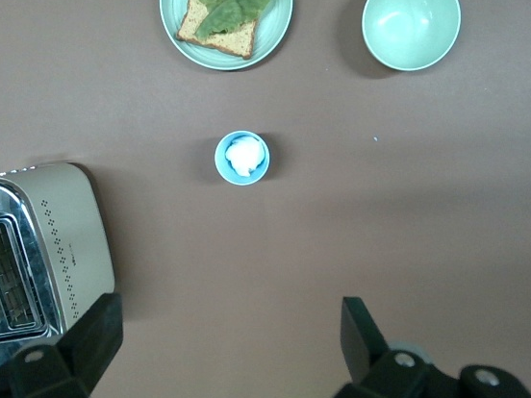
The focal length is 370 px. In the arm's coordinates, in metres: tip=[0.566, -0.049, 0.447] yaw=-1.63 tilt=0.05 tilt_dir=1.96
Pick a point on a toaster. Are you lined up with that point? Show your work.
Toaster: pixel (28, 263)
Going straight down, the gripper lands at: (263, 183)
Error right in the image ≈ -0.289 m
Error up in the image ≈ -0.075 m
Image right, in the arm's axes = (cos(yaw), sin(yaw)) = (cos(-1.63), sin(-1.63)) = (-0.059, -0.998)
Image up, in the arm's axes = (-sin(yaw), cos(yaw)) = (0.998, -0.059)
Move = error right × image right + error up × image up = -0.289 × (-0.059, -0.998) + (-0.075) × (0.998, -0.059) = (-0.058, 0.293) m
Goal = tip + move = (0.566, -0.049) + (-0.058, 0.293) = (0.508, 0.244) m
Length of the move = √((-0.058)² + 0.293²) = 0.299 m
Lined up (within 0.02 m)? 0.299 ≥ 0.02, so no
